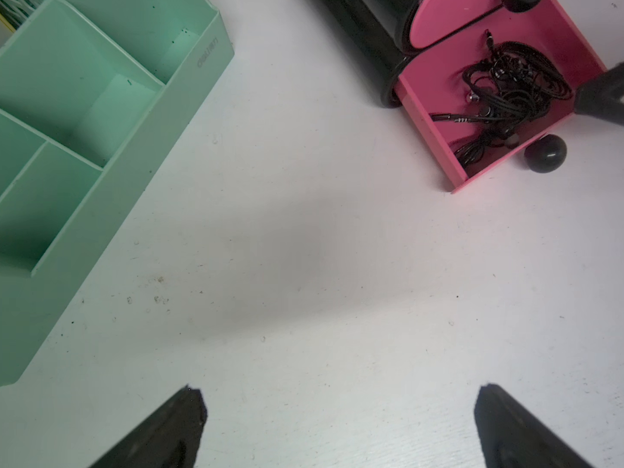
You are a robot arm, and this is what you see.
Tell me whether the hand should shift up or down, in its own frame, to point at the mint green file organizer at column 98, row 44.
Move the gripper up.
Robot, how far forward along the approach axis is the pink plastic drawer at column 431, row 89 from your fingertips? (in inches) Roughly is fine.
The pink plastic drawer at column 431, row 89 is 10in ahead.
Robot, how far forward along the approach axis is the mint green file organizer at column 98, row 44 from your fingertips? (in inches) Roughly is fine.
The mint green file organizer at column 98, row 44 is 8in ahead.
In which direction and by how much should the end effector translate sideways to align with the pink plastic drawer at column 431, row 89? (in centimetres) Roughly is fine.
Estimate: 9cm right.
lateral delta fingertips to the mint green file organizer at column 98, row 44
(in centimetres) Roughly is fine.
Approximately 18cm left.
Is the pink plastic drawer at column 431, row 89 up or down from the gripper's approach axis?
It's up in the gripper's frame.
